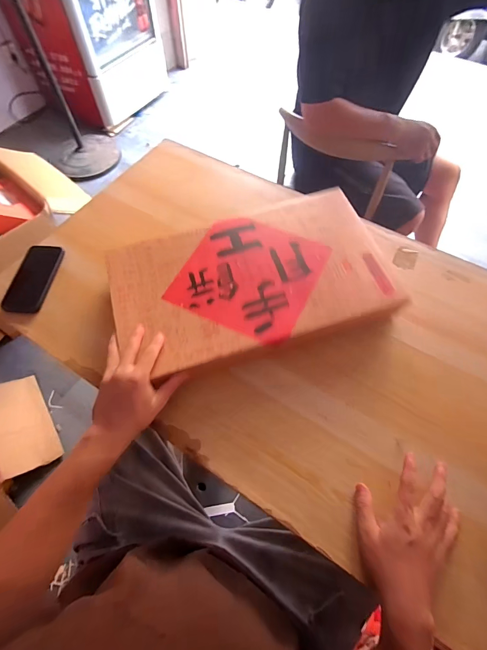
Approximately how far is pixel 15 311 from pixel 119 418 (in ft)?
1.185

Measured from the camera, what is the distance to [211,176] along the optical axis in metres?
0.815

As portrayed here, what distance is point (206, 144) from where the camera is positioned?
2.345m

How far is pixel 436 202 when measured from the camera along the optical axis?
131.4 centimetres

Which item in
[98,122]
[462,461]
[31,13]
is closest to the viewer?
[462,461]

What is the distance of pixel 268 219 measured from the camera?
0.627 m

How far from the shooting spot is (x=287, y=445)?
20.47 inches

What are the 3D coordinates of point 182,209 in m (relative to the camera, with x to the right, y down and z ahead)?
(-0.149, -0.281, 0.799)

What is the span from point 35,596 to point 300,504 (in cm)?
34.1

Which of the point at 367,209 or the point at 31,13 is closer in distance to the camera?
the point at 367,209

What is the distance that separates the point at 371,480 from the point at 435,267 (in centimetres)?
43.4

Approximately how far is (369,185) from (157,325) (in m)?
0.918

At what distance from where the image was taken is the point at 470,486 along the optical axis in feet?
1.537

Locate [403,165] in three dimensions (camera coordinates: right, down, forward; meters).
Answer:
(0.577, -0.573, 1.182)

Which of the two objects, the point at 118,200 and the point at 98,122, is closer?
the point at 118,200

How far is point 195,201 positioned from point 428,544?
778 millimetres

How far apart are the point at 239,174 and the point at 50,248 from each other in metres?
0.459

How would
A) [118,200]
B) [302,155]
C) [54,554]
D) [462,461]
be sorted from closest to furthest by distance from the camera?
[54,554], [462,461], [118,200], [302,155]

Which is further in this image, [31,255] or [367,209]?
[367,209]

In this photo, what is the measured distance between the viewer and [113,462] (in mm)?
459

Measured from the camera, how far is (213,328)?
0.537 m

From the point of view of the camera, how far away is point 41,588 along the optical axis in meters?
0.393

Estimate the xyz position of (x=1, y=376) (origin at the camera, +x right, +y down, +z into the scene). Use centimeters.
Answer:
(-99.7, 21.2, 135.4)
